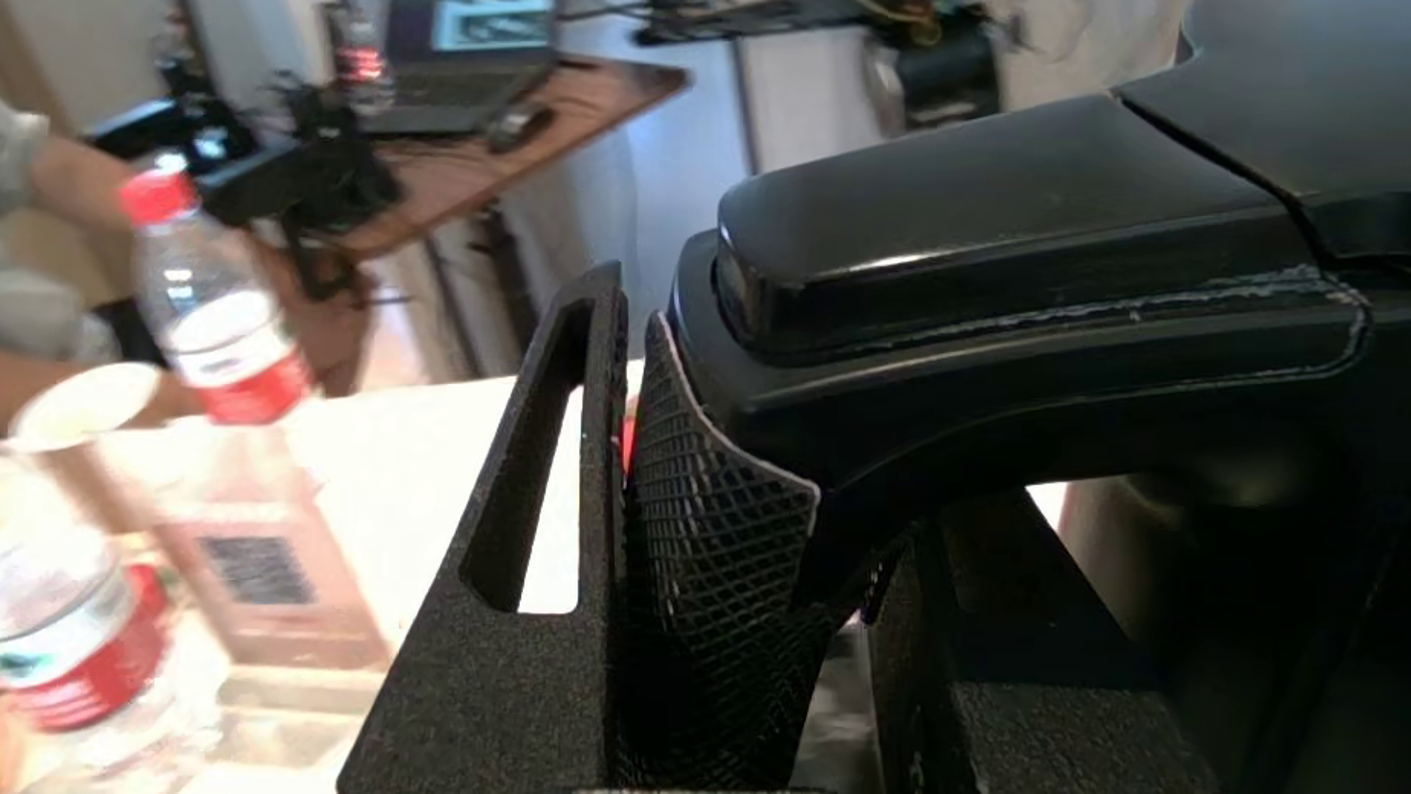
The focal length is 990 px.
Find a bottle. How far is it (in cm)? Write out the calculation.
Location: (211, 311)
Opposite edges: (152, 328), (257, 269)
Apparent span = sqrt((257 - 152)^2 + (328 - 269)^2) = 120 px
Actual span ≈ 6.4 cm
Depth = focal length * actual span / apparent span = 990 * 6.4 / 120 = 52.8 cm
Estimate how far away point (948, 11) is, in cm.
132.7
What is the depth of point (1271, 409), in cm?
7.2
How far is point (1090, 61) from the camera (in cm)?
151.7
